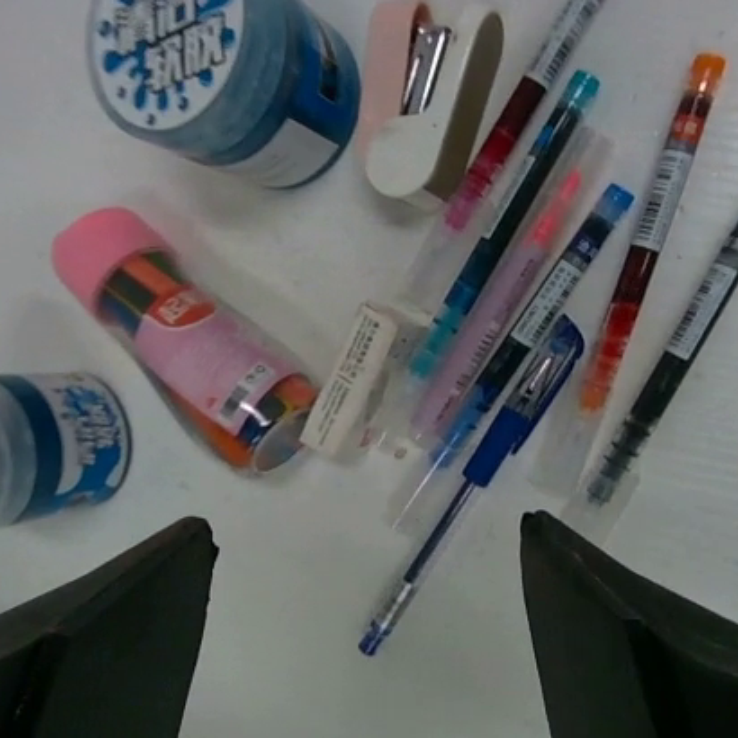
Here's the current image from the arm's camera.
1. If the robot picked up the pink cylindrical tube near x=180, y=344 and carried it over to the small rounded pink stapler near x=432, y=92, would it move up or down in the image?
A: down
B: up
B: up
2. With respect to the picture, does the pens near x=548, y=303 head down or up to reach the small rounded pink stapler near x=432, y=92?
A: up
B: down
A: up
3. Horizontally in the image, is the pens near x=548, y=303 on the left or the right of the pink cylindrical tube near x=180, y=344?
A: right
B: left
A: right
